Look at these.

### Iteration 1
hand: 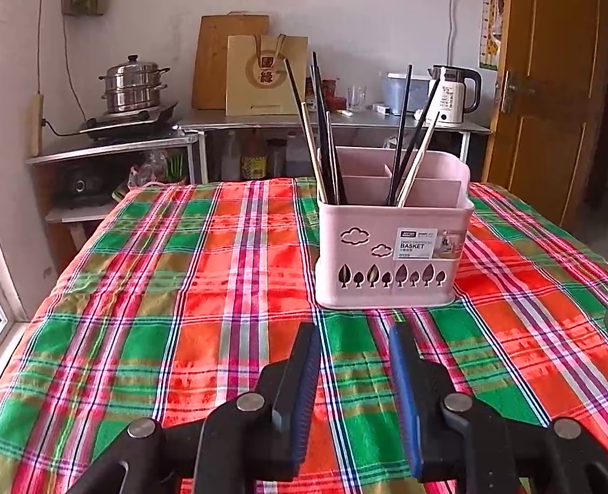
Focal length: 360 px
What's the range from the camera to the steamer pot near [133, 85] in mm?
Approx. 1183 mm

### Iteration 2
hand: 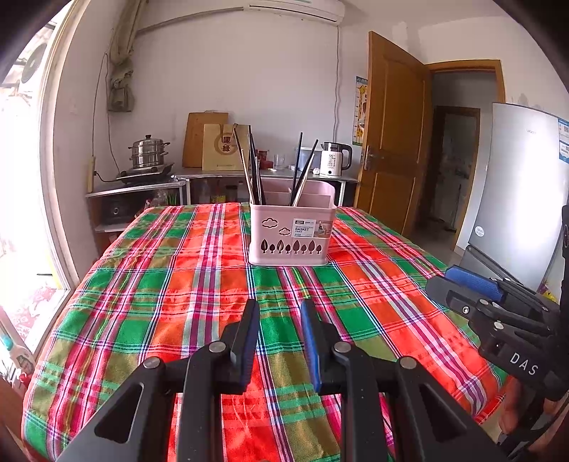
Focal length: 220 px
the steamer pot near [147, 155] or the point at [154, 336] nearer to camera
The point at [154, 336]
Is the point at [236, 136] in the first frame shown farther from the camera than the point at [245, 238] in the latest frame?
Yes
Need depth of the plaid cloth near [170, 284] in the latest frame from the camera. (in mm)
Approx. 307 mm
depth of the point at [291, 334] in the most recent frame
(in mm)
Approx. 249 mm
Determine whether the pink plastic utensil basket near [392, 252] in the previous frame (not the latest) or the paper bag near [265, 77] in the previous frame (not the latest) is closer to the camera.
The pink plastic utensil basket
